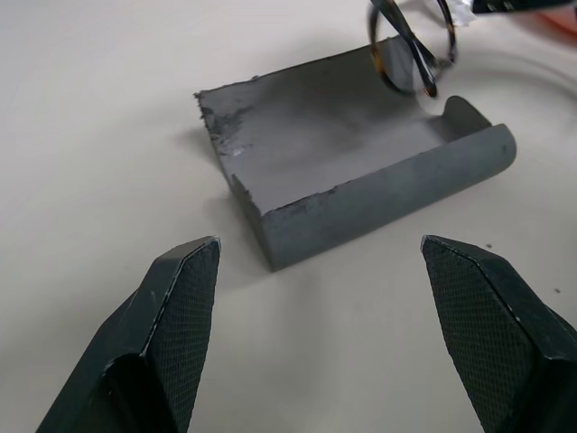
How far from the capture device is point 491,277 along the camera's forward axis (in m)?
0.071

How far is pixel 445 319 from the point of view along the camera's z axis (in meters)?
0.090

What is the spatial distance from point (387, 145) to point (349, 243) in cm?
8.0

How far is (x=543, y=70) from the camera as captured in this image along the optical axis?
0.286 metres

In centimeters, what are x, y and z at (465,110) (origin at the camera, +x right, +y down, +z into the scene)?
(11.3, -6.8, 22.7)

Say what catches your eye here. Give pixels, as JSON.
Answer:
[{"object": "case", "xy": [351, 171]}]

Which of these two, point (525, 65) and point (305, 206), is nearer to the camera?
point (305, 206)

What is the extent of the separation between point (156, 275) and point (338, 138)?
0.610ft

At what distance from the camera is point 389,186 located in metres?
0.186

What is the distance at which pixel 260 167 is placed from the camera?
0.730 ft

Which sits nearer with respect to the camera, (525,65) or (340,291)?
(340,291)

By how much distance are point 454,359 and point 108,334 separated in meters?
0.076

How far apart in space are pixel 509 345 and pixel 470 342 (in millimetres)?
13

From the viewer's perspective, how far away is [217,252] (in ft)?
0.333

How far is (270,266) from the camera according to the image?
0.607 ft

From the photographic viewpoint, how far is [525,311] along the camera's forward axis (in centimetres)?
6.4

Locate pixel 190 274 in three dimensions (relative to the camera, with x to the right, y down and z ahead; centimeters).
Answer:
(-2.1, 1.3, 7.8)

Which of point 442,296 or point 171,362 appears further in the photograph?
point 442,296
